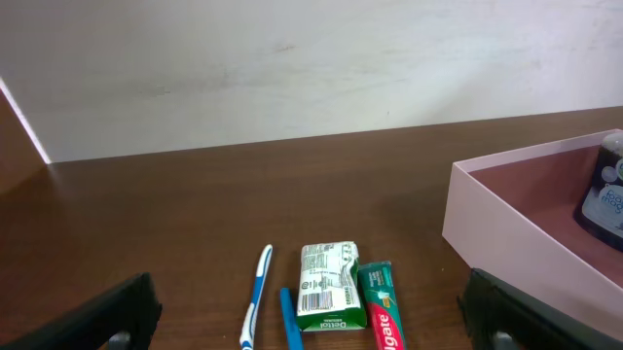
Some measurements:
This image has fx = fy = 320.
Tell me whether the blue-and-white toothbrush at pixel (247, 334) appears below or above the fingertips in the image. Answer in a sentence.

The blue-and-white toothbrush at pixel (247, 334) appears below the fingertips in the image.

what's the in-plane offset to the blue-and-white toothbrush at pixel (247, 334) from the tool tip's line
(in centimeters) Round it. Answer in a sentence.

Slide 5 centimetres to the left and 16 centimetres down.

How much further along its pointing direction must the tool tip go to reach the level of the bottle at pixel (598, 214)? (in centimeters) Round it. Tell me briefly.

Around 19 centimetres to go.

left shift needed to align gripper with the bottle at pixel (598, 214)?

no

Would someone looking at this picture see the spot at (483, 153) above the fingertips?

Yes.

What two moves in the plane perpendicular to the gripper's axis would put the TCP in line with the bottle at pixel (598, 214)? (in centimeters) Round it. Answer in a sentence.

The in-plane displacement from the gripper axis to the bottle at pixel (598, 214) amounts to 29 centimetres to the right and 10 centimetres down.

